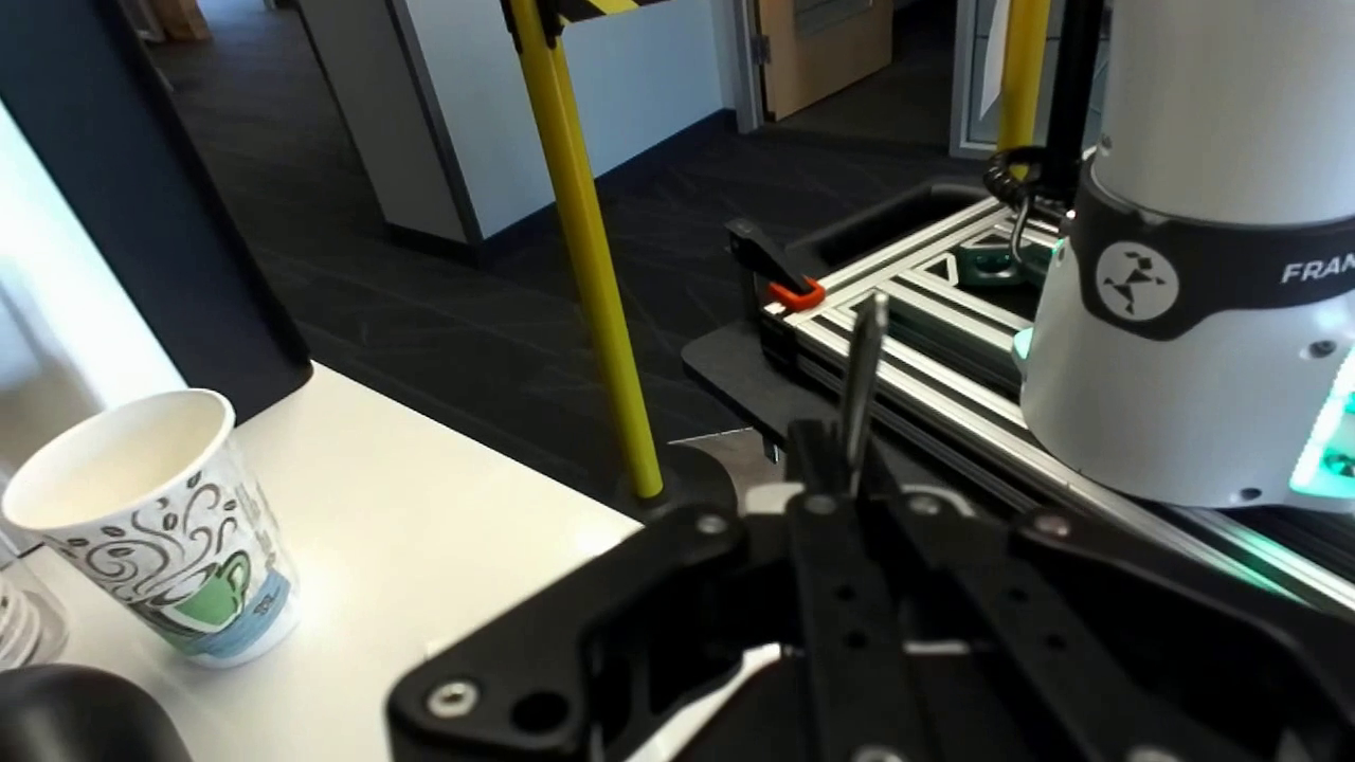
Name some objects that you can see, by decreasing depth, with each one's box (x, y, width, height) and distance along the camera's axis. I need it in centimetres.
1. black rounded object: [611, 443, 127, 80]; 172.3 cm
2. yellow stanchion post: [997, 0, 53, 150]; 138.3 cm
3. yellow stanchion post: [507, 0, 157, 500]; 106.1 cm
4. black and red clamp: [725, 218, 101, 94]; 60.5 cm
5. aluminum frame: [763, 199, 592, 412]; 48.4 cm
6. black monitor: [0, 0, 311, 421]; 43.5 cm
7. paper coffee cup: [0, 389, 299, 278]; 30.7 cm
8. black rounded object: [0, 665, 192, 97]; 26.4 cm

